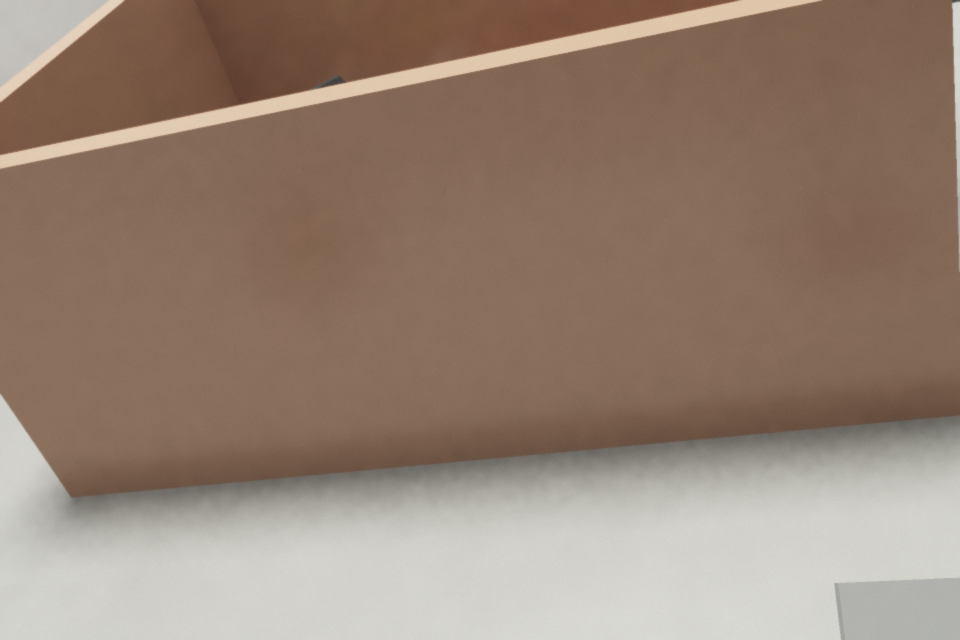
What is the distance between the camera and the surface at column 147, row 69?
The camera is 59.4 centimetres from the surface at column 147, row 69.

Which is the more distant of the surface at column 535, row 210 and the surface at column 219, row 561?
The surface at column 219, row 561 lies farther out.

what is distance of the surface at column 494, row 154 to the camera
About 36.0 centimetres from the camera.

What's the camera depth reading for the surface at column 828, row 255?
It's 36.3 centimetres away.

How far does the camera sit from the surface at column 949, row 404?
39.2 centimetres, roughly.

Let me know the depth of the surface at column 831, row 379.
I'd say 39.4 centimetres.

